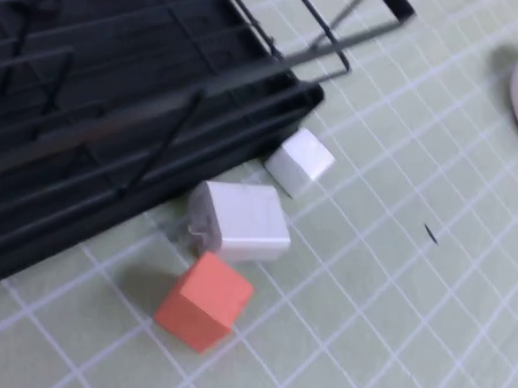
Side to side, the width of the orange block seen at column 204, row 302 is about 1.4 inches.
The distance separating the white block seen at column 241, row 219 and the orange block seen at column 204, row 302 is roughly 2.7 inches.
The camera's distance to the white block seen at column 241, row 219 comes out to 16.3 inches.
From the viewpoint of this photo, the orange block seen at column 204, row 302 is 14.5 inches away.
